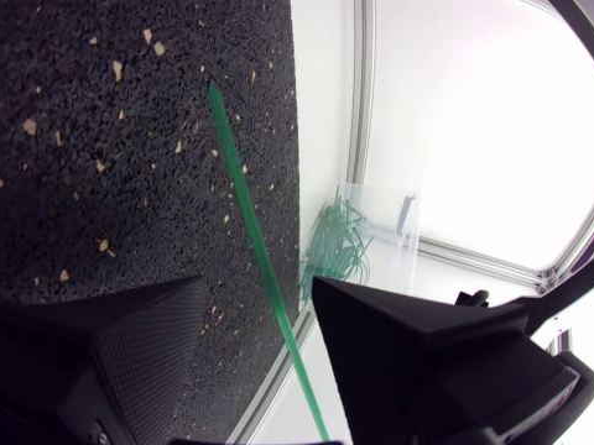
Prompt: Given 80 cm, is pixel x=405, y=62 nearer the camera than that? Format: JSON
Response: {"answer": true}

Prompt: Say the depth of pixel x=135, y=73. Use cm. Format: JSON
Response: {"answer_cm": 8.4}

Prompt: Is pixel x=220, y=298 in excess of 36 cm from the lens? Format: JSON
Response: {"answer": false}

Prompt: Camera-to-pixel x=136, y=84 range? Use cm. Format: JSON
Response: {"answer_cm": 8.7}

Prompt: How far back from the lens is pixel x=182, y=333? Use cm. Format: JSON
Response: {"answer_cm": 8.9}

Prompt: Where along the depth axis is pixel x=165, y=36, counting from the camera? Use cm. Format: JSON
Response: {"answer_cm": 8.9}

